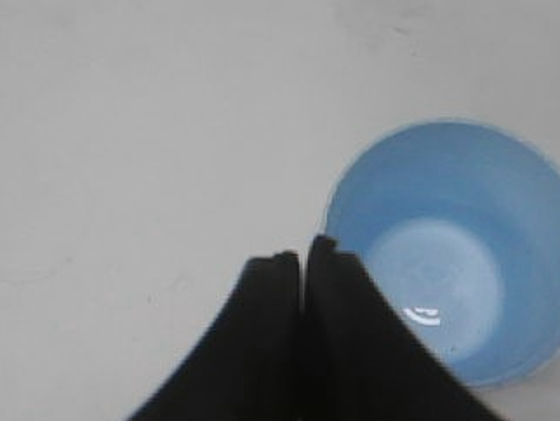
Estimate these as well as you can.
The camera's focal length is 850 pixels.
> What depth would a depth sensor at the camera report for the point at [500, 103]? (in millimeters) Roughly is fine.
330
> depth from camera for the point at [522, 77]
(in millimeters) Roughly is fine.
332
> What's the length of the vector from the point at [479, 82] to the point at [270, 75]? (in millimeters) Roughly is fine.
83
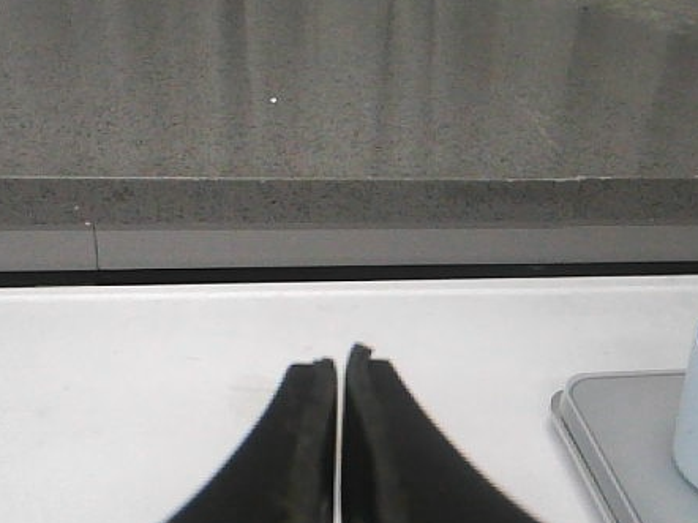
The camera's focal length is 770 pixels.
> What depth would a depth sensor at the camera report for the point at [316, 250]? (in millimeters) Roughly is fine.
622
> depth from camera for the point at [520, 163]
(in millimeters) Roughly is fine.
620
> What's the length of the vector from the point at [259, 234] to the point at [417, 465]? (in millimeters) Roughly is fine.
527
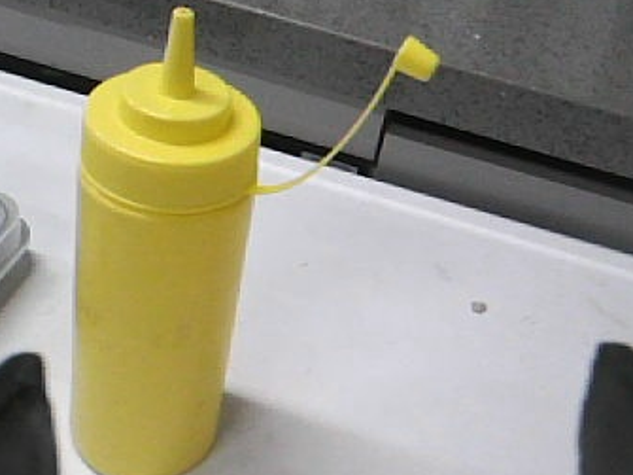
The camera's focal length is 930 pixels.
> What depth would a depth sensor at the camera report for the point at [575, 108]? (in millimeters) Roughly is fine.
525
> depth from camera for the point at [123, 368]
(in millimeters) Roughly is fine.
338
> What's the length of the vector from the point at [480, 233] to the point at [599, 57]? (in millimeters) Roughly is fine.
133
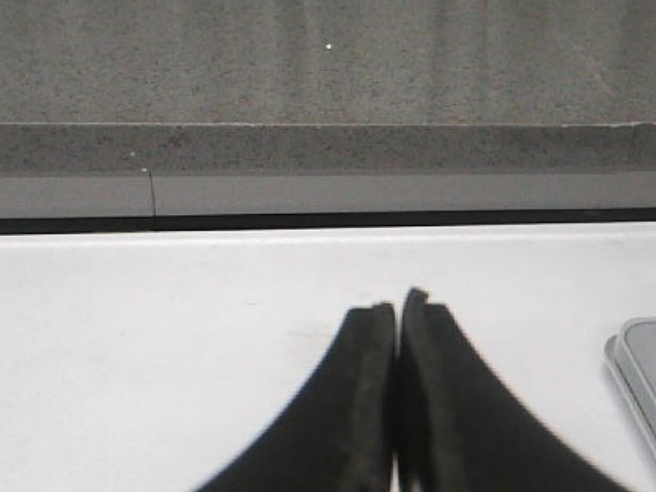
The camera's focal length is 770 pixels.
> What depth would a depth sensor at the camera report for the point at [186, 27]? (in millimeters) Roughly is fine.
731
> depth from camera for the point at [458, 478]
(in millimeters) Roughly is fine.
74
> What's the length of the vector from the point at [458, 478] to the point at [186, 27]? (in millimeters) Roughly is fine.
711
